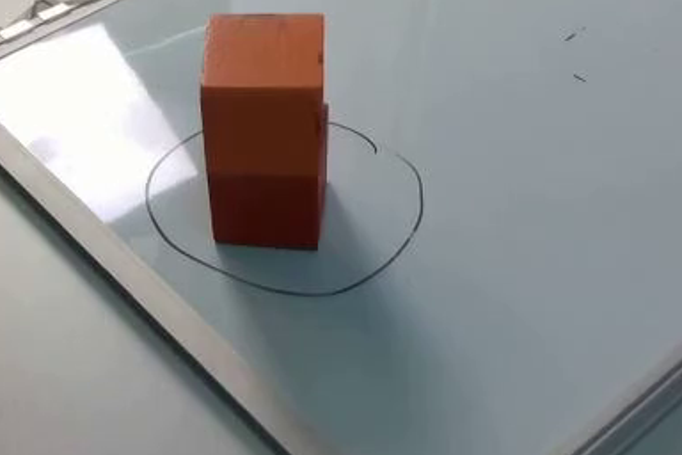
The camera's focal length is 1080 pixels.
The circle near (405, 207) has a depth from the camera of 524 millimetres.
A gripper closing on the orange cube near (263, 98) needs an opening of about 51 millimetres.
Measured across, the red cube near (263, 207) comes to 51 millimetres.
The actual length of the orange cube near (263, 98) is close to 107 millimetres.
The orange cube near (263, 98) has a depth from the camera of 435 millimetres.
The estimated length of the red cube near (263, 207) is 108 millimetres.
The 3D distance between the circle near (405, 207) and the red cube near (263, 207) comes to 80 millimetres.
